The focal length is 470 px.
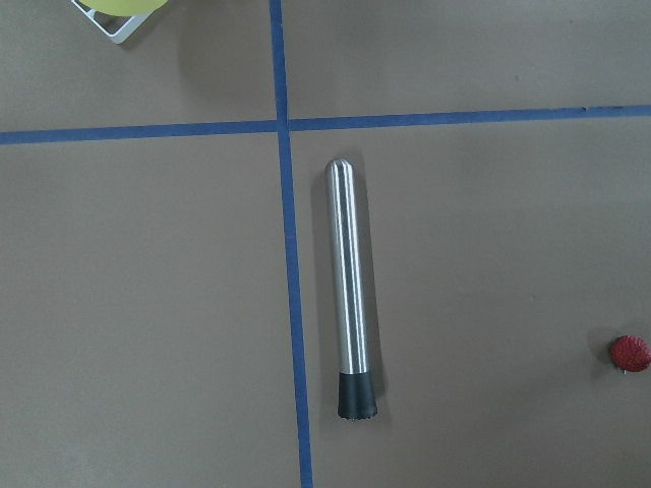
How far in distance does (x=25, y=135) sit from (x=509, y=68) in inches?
15.96

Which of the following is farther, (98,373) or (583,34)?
(583,34)

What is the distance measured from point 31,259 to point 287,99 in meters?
0.243

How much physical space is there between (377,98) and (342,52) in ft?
0.159

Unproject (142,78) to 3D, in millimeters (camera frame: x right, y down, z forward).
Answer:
(-149, -137, 384)

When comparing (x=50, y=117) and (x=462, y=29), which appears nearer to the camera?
(x=50, y=117)

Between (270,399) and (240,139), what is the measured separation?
0.216 m

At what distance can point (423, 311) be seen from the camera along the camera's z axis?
403mm

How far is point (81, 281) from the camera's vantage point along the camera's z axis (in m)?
0.379

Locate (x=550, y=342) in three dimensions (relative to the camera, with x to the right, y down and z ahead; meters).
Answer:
(0.196, 0.083, 0.412)

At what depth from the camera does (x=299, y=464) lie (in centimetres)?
39.3

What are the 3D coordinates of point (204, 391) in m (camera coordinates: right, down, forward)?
(-0.099, 0.119, 0.386)

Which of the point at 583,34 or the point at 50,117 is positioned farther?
the point at 583,34

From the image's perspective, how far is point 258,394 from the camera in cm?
39.0

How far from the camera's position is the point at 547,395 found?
1.350ft

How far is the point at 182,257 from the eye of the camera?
0.386 meters

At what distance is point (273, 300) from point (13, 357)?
0.209 metres

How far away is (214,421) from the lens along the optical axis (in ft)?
1.269

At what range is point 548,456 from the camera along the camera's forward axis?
0.411 metres

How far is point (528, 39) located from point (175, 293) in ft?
1.221

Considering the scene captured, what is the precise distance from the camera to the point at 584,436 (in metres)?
0.414
